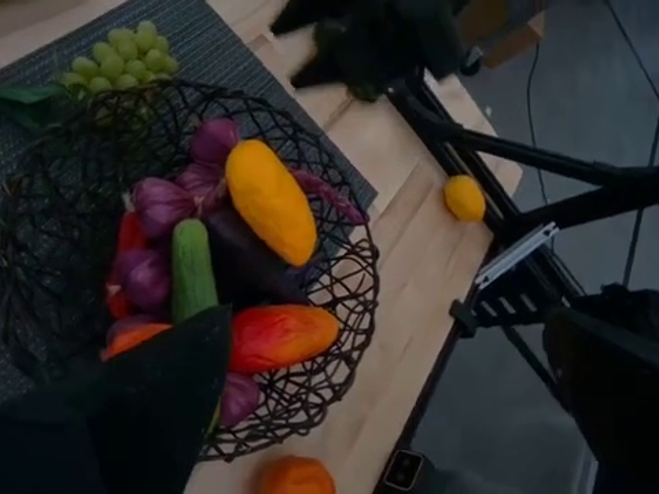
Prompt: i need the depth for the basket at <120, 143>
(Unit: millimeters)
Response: 387 mm

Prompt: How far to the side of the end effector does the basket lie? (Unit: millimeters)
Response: 216 mm to the left

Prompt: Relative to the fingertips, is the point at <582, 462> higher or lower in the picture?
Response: Lower

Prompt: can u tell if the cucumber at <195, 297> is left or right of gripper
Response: Left

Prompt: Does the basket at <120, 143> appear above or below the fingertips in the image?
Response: Above

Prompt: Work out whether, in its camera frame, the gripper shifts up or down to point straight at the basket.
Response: Up

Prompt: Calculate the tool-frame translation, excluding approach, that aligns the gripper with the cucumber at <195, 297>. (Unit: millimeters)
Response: 132 mm to the left, 94 mm down

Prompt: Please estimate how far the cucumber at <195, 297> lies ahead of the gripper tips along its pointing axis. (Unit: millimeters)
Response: 212 mm

